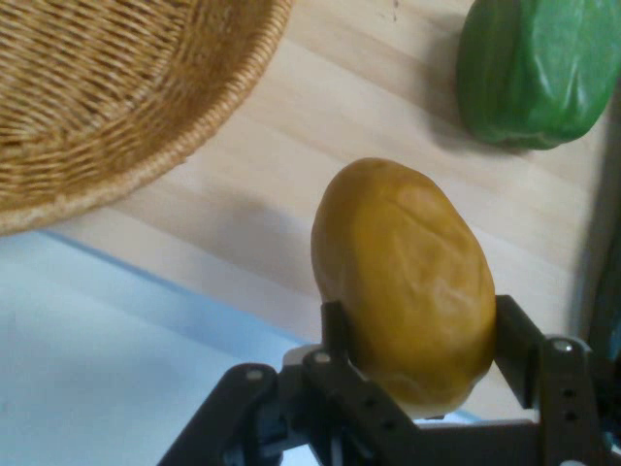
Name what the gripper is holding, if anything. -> a yellow-brown potato-like object
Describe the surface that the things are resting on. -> light wood-grain surface
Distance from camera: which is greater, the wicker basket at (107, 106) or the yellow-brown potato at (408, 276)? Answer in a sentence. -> It's the wicker basket.
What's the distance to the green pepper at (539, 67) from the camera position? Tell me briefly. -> 27.8 cm from the camera.
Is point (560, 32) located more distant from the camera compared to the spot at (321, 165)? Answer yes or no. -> No
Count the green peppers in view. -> one
